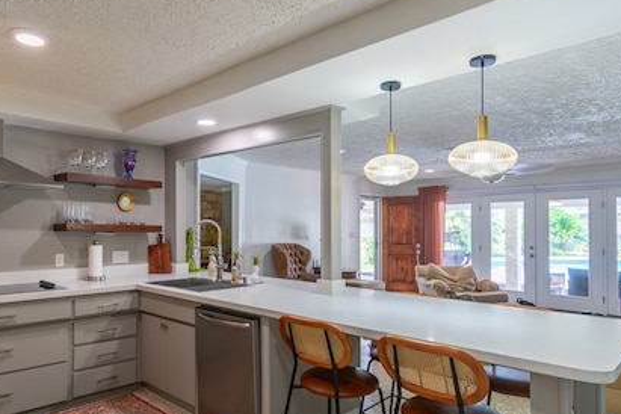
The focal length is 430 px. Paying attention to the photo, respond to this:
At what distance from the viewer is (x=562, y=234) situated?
785cm

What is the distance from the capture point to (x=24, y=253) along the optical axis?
126 inches

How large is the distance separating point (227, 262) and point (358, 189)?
152 inches

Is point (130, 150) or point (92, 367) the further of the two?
point (130, 150)

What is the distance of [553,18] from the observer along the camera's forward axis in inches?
75.6

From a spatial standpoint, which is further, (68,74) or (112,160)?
(112,160)

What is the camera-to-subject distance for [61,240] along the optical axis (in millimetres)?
3422

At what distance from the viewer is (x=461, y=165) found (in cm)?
256

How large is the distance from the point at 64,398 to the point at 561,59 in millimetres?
4020

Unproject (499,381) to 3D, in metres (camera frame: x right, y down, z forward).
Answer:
(0.92, 0.88, 2.23)

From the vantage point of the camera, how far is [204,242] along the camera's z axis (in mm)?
6630

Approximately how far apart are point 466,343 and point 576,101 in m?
2.99

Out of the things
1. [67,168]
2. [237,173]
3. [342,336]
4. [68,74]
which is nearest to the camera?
[342,336]

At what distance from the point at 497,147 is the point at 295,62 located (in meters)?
1.19

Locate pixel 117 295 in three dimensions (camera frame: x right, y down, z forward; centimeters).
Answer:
(-152, 69, 313)

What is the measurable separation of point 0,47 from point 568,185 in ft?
26.5

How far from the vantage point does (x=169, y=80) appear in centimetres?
286

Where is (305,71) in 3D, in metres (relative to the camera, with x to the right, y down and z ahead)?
(-0.04, -0.73, 2.37)

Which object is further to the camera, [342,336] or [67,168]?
[67,168]

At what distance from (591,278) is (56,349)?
7894mm

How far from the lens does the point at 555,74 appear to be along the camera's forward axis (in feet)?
10.6

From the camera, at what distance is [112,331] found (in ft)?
10.1

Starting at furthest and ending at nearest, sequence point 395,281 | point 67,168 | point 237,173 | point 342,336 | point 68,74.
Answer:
point 395,281
point 237,173
point 67,168
point 68,74
point 342,336
